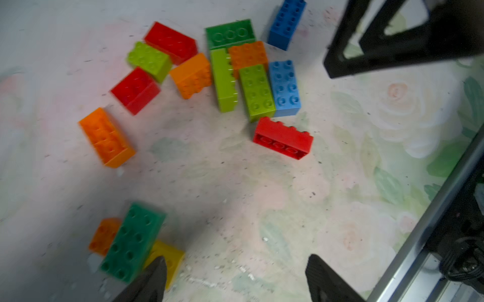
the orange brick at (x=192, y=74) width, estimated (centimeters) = 4.6
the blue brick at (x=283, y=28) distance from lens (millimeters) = 227
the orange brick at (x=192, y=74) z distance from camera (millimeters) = 202
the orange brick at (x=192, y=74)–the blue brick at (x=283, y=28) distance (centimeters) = 13.7
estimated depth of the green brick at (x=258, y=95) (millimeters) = 207
